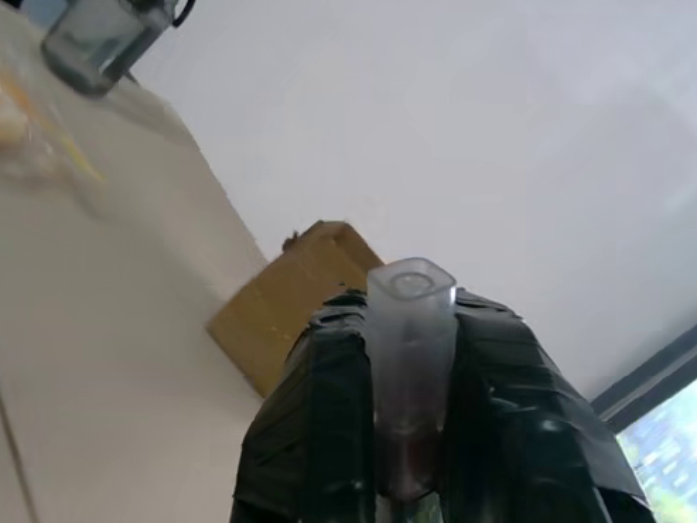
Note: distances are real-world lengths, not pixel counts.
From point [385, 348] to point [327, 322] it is 0.010 m.
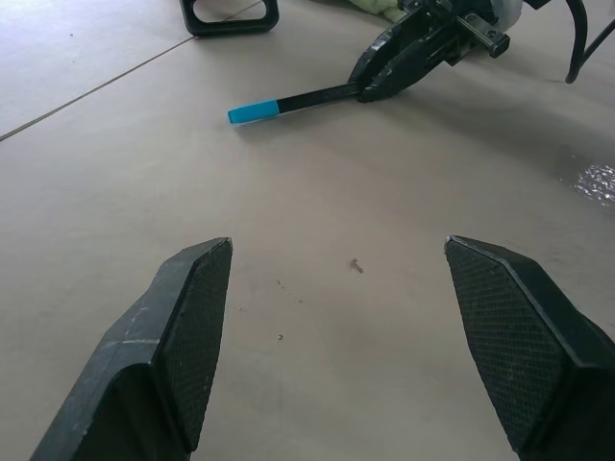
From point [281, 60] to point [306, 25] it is 0.070 m.
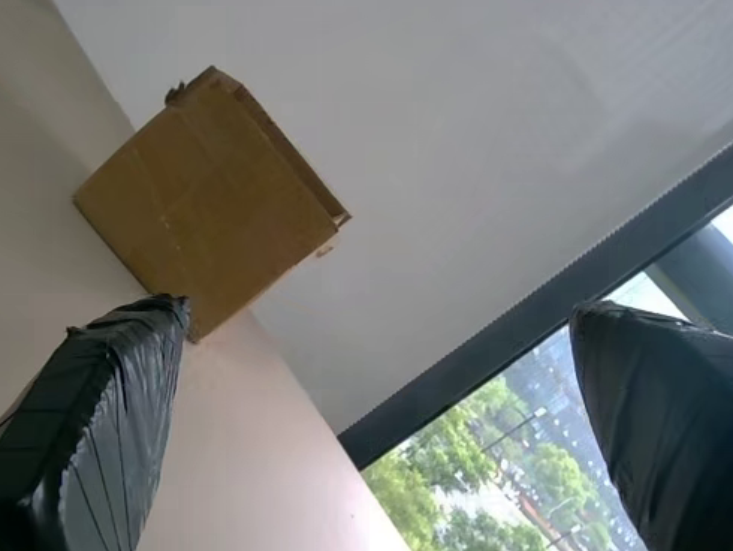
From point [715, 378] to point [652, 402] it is 0.011 m.
